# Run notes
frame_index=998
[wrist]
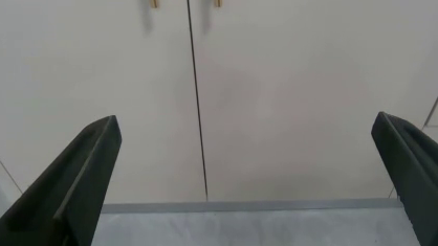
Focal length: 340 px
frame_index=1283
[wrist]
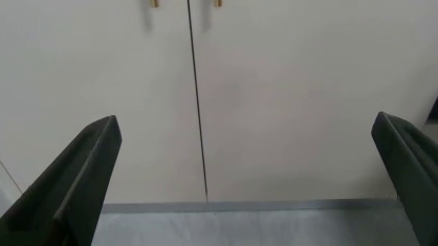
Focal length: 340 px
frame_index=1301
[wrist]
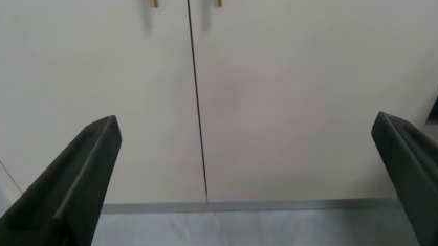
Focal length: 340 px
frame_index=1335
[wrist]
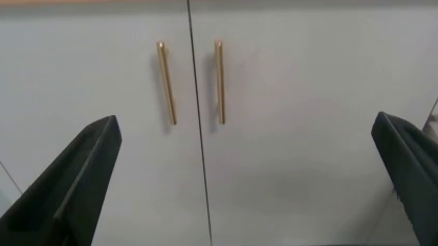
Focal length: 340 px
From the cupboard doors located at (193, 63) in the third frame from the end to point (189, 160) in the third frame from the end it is 20.7 centimetres.
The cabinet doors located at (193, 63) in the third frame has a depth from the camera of 50.9 centimetres.
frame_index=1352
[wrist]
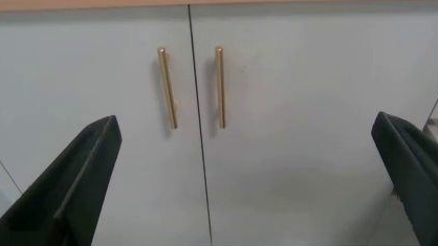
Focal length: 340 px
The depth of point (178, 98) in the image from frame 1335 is 54.5 centimetres.
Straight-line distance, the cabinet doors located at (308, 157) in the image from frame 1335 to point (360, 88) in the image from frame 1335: 16.7 centimetres.
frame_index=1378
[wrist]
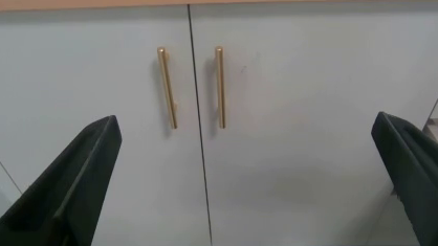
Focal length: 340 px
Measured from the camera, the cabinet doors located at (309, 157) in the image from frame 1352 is 64.3 centimetres away.
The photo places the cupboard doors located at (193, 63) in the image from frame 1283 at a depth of 50.8 centimetres.
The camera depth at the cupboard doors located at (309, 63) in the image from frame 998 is 51.4 centimetres.
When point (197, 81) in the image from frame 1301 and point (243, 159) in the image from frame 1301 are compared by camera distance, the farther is point (243, 159) in the image from frame 1301.
